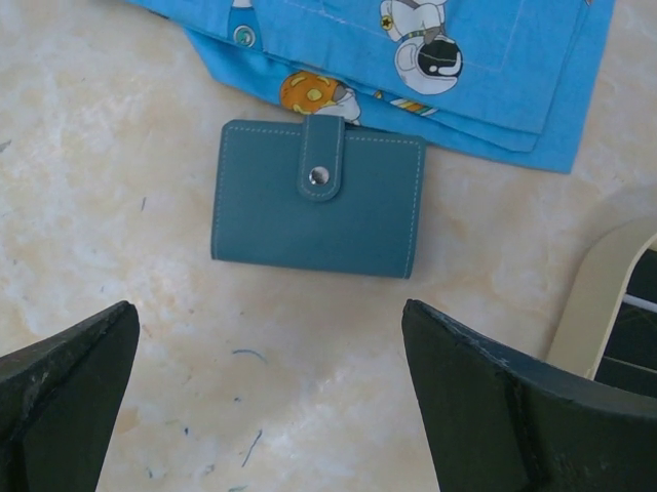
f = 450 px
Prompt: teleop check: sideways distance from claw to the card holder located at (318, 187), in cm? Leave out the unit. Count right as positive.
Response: 2.3

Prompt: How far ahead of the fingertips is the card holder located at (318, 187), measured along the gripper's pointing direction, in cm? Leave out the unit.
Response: 8.5

